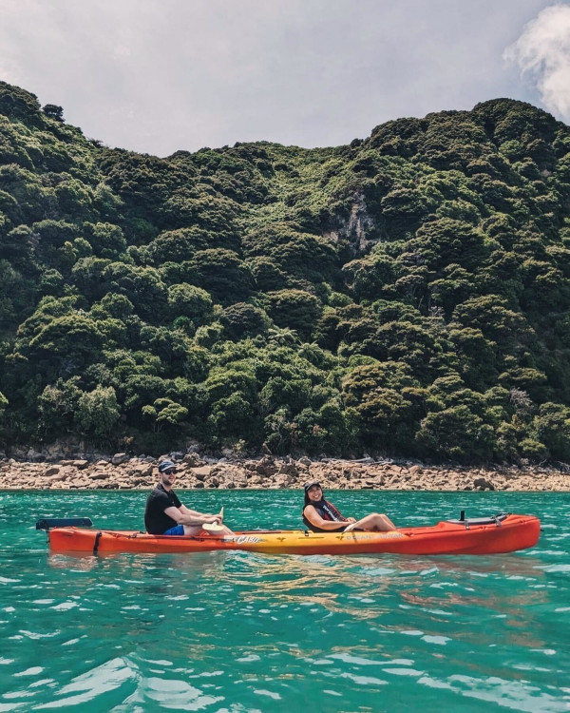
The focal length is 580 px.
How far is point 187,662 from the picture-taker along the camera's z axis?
438 centimetres

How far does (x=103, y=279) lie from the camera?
51.5 meters

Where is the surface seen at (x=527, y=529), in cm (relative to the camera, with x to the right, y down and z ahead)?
(399, 285, 952)

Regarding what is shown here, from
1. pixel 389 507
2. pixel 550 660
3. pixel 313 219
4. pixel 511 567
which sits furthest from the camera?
pixel 313 219

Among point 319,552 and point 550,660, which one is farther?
point 319,552

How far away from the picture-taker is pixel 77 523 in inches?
416

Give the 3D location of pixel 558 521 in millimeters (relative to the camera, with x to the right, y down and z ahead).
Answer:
(7177, 4331, 15219)

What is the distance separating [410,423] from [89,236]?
36.1m

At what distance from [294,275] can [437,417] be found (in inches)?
1147

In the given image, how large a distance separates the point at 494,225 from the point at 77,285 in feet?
152

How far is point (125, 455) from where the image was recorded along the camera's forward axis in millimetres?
36406

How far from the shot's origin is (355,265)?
65875mm

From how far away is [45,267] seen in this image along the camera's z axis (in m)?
50.4

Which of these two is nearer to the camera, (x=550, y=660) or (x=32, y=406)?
(x=550, y=660)

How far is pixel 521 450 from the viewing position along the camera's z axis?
42.5 meters

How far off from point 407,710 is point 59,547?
832 cm

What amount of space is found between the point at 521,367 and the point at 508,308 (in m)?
7.63

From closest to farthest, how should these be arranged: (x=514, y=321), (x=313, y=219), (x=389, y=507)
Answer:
(x=389, y=507), (x=514, y=321), (x=313, y=219)

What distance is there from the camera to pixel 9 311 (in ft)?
148

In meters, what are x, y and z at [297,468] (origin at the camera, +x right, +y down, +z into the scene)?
(0.76, 6.59, 34.19)

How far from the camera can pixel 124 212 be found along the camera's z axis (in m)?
67.4

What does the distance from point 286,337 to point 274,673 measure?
4874 cm

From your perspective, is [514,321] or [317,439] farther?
[514,321]
